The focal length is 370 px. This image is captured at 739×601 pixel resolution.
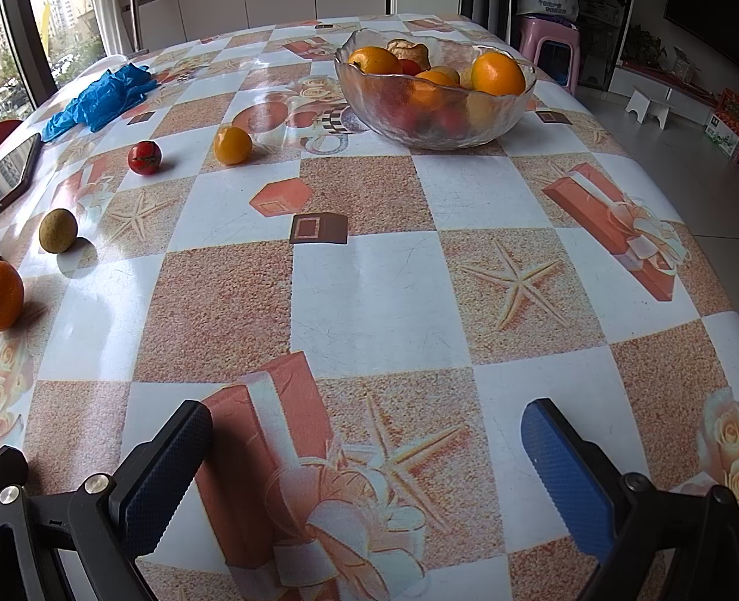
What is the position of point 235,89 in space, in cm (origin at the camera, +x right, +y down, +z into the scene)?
(-12.0, -19.0, 27.5)

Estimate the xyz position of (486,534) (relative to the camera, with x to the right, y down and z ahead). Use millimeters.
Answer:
(36, 71, 91)

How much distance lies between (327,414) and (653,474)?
0.408 feet

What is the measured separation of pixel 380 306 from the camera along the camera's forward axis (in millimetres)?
139

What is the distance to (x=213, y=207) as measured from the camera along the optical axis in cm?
17.6

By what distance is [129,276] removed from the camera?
149 millimetres

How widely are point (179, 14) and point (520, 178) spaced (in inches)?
65.14

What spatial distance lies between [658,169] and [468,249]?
183.5 centimetres

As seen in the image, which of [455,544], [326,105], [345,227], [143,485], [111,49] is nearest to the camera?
[143,485]

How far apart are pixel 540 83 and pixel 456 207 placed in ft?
0.729

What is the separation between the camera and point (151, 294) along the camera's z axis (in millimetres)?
142

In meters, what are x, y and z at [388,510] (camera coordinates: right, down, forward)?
(0.006, 0.063, 0.097)

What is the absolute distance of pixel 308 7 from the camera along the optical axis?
1.129 metres

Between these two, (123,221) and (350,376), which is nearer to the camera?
(350,376)

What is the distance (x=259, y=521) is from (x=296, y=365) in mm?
55

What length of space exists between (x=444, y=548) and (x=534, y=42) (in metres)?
1.723

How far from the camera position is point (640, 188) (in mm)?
183

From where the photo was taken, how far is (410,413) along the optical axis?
4.53 inches

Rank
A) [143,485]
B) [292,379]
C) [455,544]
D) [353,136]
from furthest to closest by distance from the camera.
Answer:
[353,136], [292,379], [455,544], [143,485]

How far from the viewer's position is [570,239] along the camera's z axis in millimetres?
161

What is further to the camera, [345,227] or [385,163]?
[385,163]

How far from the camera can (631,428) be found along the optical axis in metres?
0.106
